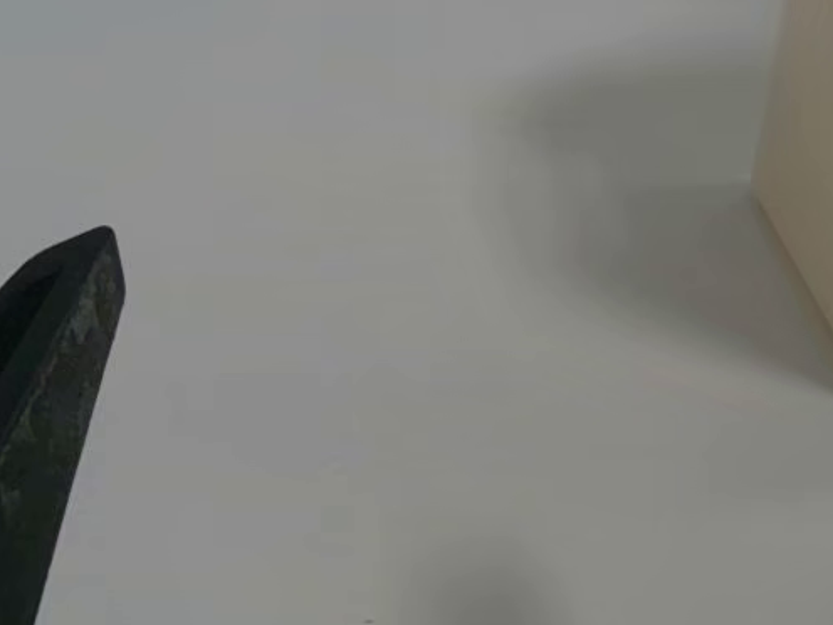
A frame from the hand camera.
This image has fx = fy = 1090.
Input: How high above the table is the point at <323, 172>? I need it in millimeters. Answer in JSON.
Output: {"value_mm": 0}
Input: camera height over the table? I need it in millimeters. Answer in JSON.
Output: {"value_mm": 180}
